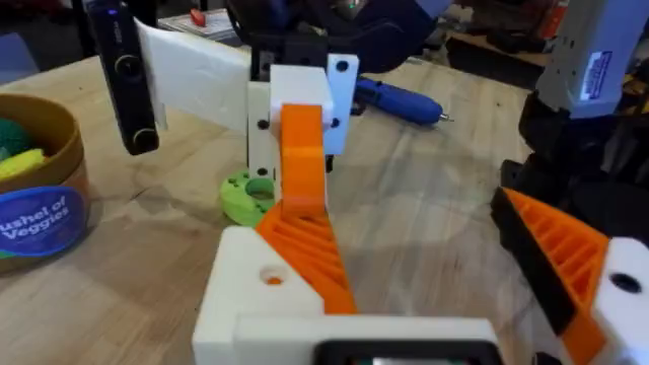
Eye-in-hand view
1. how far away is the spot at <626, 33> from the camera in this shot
0.320 metres
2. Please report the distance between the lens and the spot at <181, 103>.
0.284 metres
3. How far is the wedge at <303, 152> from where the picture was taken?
0.155 metres
